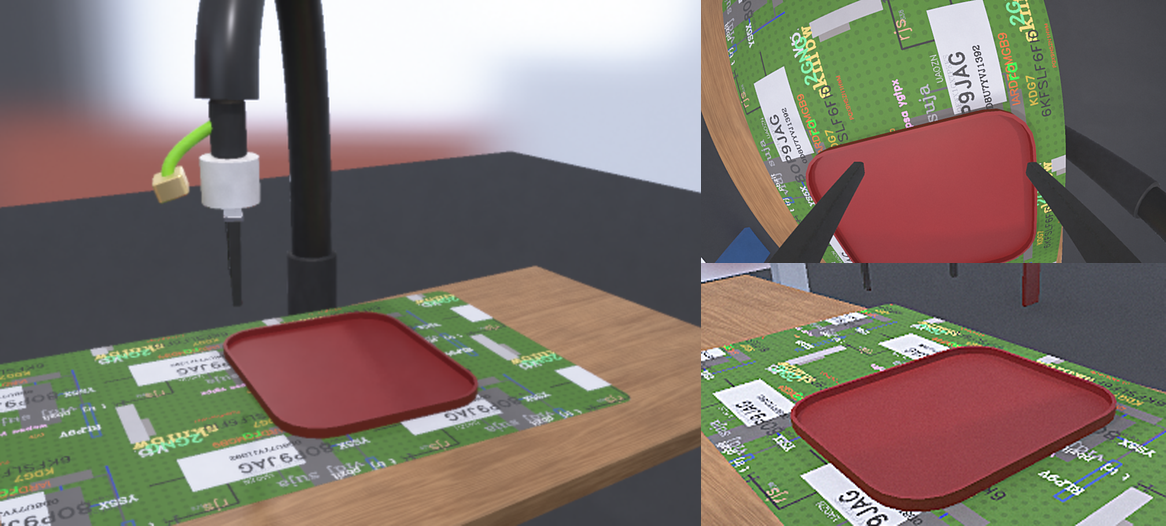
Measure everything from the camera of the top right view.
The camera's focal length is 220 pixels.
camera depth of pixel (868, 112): 23.3 centimetres.
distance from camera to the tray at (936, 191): 26.1 centimetres.
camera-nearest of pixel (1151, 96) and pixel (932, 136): Pixel (932, 136).
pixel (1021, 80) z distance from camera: 22.4 centimetres.
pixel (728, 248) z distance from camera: 102.2 centimetres.
